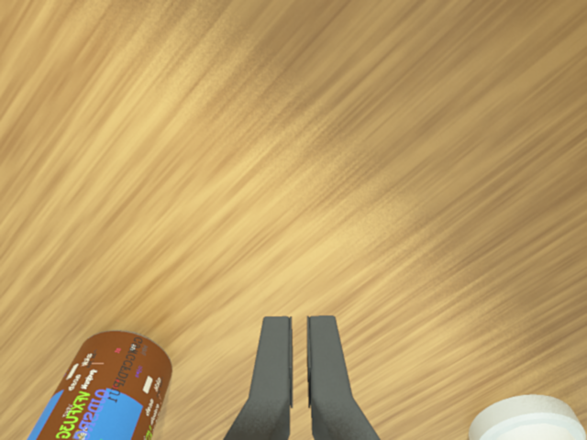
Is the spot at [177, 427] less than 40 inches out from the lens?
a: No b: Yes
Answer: b
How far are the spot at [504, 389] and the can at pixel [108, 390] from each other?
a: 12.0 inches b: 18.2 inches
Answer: a
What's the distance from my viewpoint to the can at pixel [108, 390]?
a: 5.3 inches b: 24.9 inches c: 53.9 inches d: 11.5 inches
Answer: d
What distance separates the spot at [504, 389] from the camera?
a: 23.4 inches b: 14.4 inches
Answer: b
